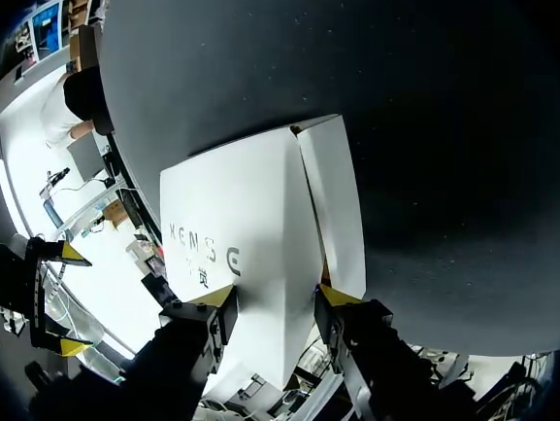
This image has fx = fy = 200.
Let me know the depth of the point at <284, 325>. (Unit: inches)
Around 3.9 in
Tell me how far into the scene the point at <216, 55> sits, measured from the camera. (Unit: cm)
Around 11.7 cm
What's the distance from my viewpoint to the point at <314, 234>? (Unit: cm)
Around 9.9 cm
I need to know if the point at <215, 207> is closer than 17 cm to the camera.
Yes
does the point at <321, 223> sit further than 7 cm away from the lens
Yes
